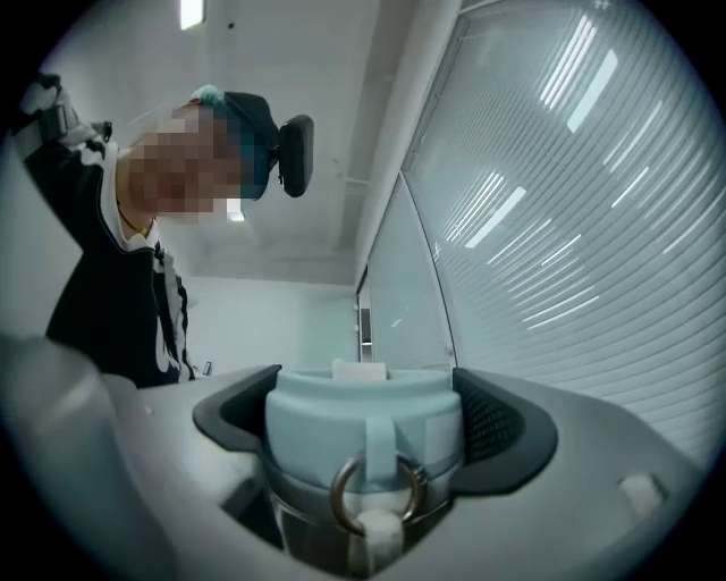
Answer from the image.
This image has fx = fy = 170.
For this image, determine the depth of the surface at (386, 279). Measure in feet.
approximately 4.4 ft
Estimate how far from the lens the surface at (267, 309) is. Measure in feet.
approximately 7.9 ft
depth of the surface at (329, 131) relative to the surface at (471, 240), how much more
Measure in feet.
approximately 3.3 ft
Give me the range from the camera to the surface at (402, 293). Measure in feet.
approximately 3.4 ft
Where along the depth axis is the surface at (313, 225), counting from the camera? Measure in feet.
approximately 9.3 ft
